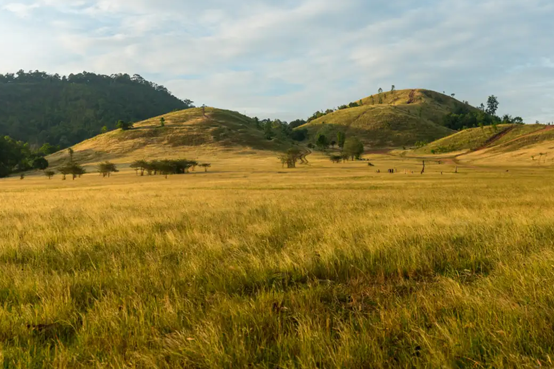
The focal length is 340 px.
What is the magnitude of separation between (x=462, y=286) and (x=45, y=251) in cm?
758

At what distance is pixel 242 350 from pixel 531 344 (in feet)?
8.14

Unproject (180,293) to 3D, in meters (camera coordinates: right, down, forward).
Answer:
(-1.22, 1.41, 4.53)

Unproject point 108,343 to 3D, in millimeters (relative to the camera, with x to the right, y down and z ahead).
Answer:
(-1560, 1480, 3355)

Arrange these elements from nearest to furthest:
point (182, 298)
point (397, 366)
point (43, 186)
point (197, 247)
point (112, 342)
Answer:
point (397, 366) < point (112, 342) < point (182, 298) < point (197, 247) < point (43, 186)

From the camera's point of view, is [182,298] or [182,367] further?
[182,298]

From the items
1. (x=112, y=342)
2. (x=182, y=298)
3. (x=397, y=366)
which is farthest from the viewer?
(x=182, y=298)

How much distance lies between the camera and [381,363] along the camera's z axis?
8.81 ft

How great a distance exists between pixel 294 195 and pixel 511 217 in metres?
15.1

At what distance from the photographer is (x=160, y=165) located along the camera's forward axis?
77.7 metres

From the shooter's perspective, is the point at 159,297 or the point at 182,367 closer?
the point at 182,367

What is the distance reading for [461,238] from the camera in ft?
22.5

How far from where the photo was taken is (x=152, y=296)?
4505 millimetres

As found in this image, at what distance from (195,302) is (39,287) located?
2.32 meters

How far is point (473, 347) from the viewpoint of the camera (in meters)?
2.84

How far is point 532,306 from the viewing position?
10.9 ft

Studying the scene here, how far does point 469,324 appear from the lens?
3.10m

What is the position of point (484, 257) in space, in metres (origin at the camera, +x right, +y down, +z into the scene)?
(3.44, 1.22, 5.37)

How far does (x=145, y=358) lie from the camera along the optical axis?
2.96m

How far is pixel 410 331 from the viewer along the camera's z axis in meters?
3.19

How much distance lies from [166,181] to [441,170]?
55616 mm

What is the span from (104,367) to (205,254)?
3595 mm

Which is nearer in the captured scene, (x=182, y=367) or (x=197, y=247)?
(x=182, y=367)
